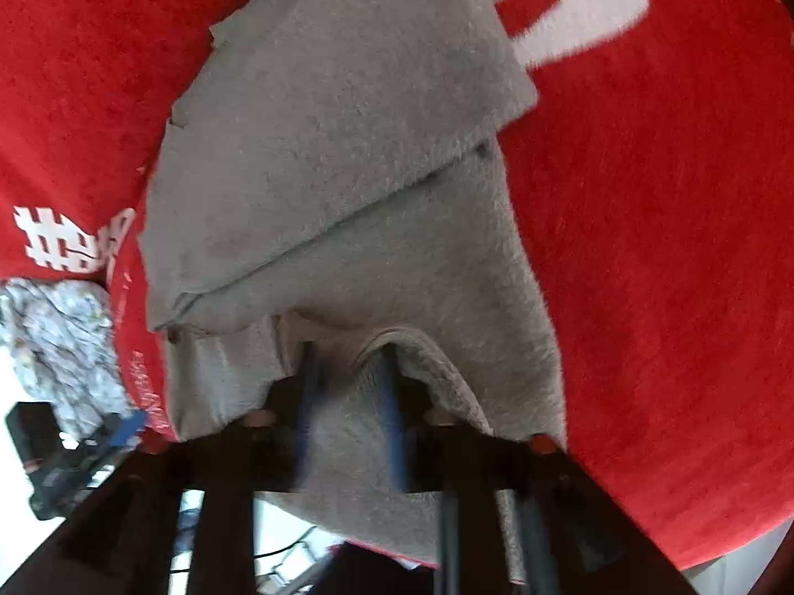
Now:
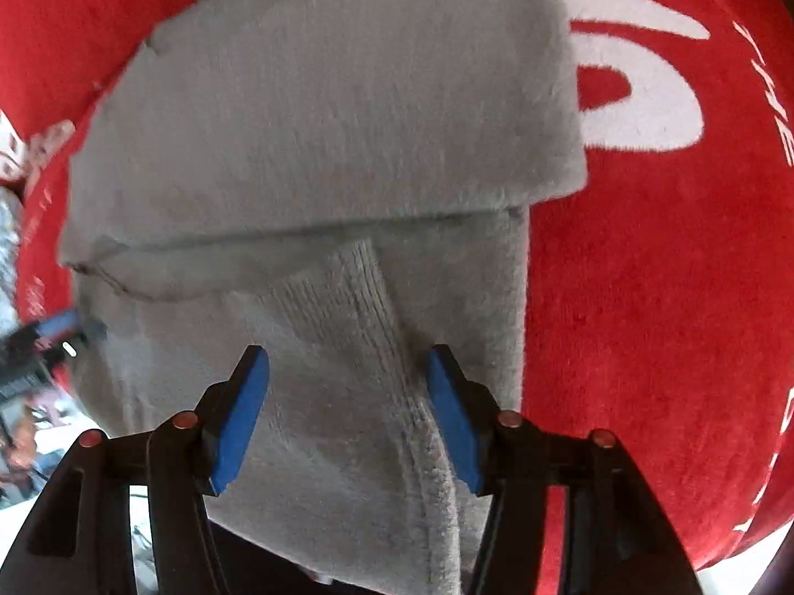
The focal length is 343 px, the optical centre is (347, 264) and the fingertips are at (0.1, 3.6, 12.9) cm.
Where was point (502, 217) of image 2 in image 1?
[470, 160]
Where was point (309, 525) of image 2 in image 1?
[387, 507]
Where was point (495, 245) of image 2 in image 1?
[472, 188]
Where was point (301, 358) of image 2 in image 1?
[349, 343]
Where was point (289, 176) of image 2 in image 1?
[300, 191]
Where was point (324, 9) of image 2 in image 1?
[286, 43]
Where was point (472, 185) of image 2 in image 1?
[432, 143]
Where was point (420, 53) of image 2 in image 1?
[364, 47]
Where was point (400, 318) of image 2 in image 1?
[419, 286]
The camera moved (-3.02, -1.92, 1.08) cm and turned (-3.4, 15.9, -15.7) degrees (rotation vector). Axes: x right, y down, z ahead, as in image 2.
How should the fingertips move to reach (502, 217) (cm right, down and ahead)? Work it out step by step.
Same point in image 1: (470, 160)
Lens distortion: small
With the camera's turn undone = (470, 160) rotated by (3.4, -15.9, 15.7) degrees = (397, 168)
Disparity in x = 397 - 502 = -105 px
Pixels from centre = 397 - 347 = 50 px
Depth = (focal length * move right - pixels from centre * move ahead) / disparity = (343 * (-3.02) - 50 * 1.08) / (-105) = (-1035.86 - 54) / (-105) = -1089.86 / (-105) = 10.4 cm
Right of the camera ~ 5.1 cm
Down from the camera ~ -1.5 cm
Offset = (right, down, depth) - fingertips = (5.1, -1.5, 10.4) - (0.1, 3.6, 12.9) = (5.0, -5.1, -2.5) cm
Between the fingers? no
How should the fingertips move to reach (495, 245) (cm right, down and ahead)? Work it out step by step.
Same point in image 1: (472, 188)
Lens distortion: small
With the camera's turn undone = (472, 188) rotated by (3.4, -15.9, 15.7) degrees = (391, 195)
Disparity in x = 391 - 495 = -104 px
Pixels from centre = 391 - 347 = 44 px
Depth = (focal length * move right - pixels from centre * move ahead) / disparity = (343 * (-3.02) - 44 * 1.08) / (-104) = (-1035.86 - 47.52) / (-104) = -1083.38 / (-104) = 10.4 cm
Right of the camera ~ 4.8 cm
Down from the camera ~ -0.6 cm
Offset = (right, down, depth) - fingertips = (4.8, -0.6, 10.4) - (0.1, 3.6, 12.9) = (4.7, -4.2, -2.5) cm
Between the fingers? no
